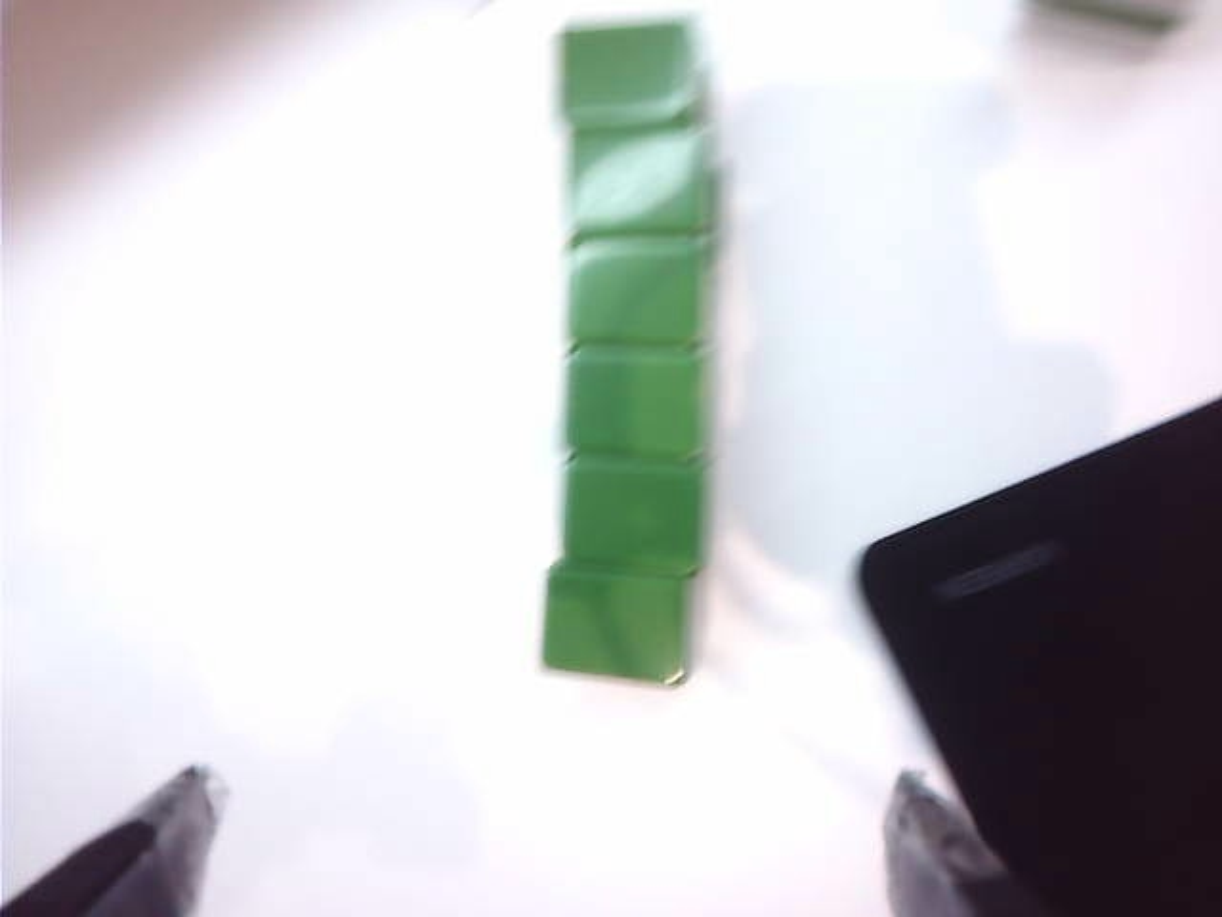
How long is the tile seen at (613, 621), as best you can tell?

About 4.1cm.

